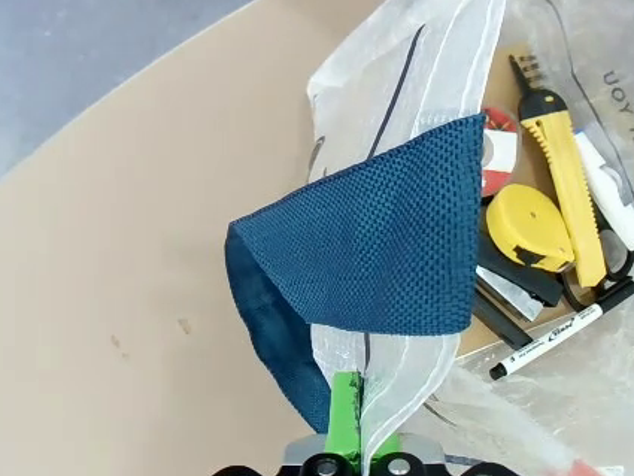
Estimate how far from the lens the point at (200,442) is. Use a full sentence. In camera coordinates, the point at (200,442) has a depth of 39.5 centimeters.
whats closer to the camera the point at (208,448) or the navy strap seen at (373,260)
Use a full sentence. Comparing the point at (208,448) and the navy strap seen at (373,260), the smaller distance from the camera belongs to the navy strap seen at (373,260).
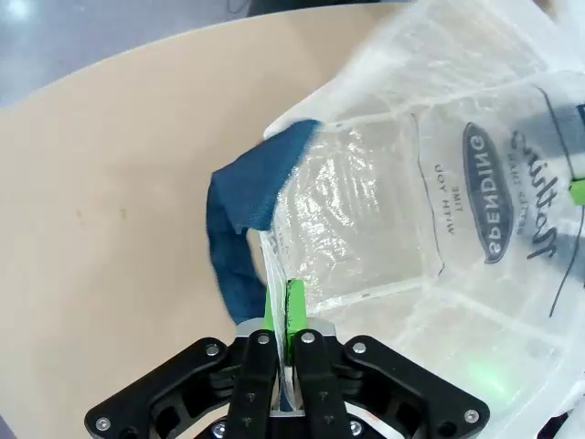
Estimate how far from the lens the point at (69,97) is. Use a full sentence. In camera coordinates, the point at (69,97) has a depth of 32.4 centimeters.
